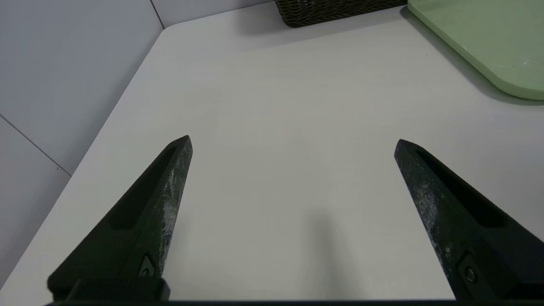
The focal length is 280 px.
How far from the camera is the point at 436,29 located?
0.323m

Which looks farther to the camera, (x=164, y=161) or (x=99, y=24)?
(x=99, y=24)

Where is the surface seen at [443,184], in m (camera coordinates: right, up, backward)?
(0.056, -0.010, -0.089)

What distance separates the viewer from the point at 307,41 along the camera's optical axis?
38.6 centimetres

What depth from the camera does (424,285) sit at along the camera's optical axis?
15.0 centimetres

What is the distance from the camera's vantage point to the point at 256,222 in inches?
7.88

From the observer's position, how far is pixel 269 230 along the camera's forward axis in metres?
0.193

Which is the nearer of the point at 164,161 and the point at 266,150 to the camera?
the point at 164,161

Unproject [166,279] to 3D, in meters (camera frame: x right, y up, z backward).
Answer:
(-0.071, -0.084, -0.184)

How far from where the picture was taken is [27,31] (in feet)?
0.909

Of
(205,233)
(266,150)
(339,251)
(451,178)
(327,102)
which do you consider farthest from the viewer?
(327,102)

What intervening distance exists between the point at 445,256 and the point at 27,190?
330 millimetres

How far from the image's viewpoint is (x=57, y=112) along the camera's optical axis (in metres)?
0.298

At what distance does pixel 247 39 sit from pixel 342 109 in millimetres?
242

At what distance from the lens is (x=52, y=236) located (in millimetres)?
231

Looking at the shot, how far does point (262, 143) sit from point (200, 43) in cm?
29.5

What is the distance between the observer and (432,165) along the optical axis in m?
0.098

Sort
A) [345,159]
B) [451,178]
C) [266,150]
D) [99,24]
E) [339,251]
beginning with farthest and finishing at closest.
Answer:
[99,24], [266,150], [345,159], [339,251], [451,178]

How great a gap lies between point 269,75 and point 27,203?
28.1cm

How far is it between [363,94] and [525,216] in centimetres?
16.2

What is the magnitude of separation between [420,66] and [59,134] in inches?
15.65

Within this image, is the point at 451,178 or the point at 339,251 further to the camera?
the point at 339,251

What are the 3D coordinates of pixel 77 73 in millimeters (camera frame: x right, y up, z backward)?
(-239, 100, -334)
